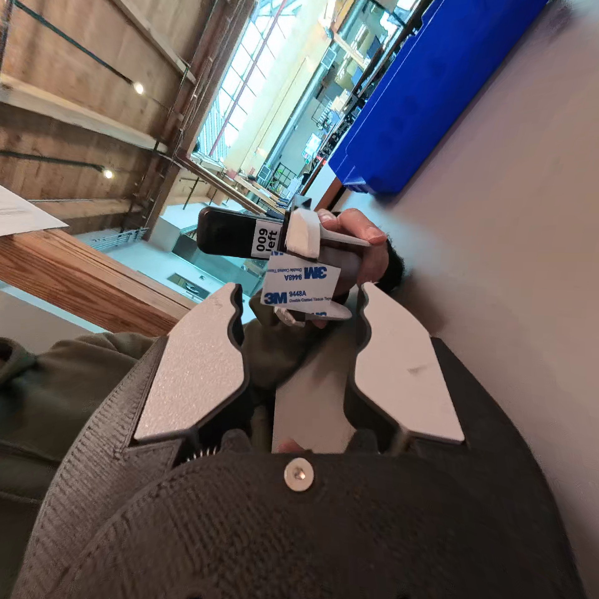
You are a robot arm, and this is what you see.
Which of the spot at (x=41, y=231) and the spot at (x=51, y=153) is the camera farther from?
the spot at (x=51, y=153)
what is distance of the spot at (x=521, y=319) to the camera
around 0.4 feet
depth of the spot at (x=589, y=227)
around 0.4 feet
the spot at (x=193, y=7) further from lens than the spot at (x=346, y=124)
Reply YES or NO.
NO
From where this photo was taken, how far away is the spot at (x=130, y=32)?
around 9.9 feet
